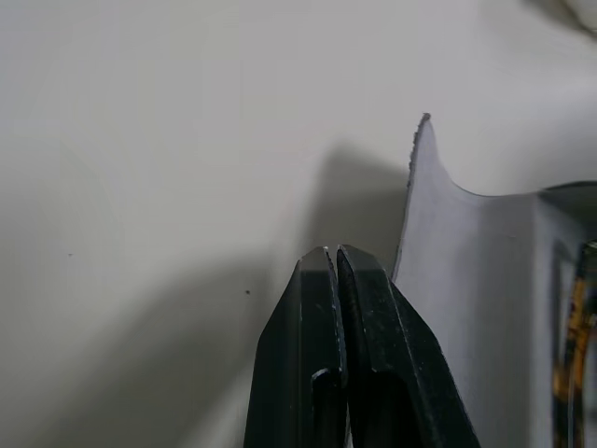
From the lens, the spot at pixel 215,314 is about 11.3 cm away.
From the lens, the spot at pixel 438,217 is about 13.1 cm away.
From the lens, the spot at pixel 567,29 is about 20.9 cm away.
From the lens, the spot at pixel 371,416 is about 6.1 cm away.
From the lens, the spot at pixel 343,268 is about 8.1 cm away.
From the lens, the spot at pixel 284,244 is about 12.6 cm away.
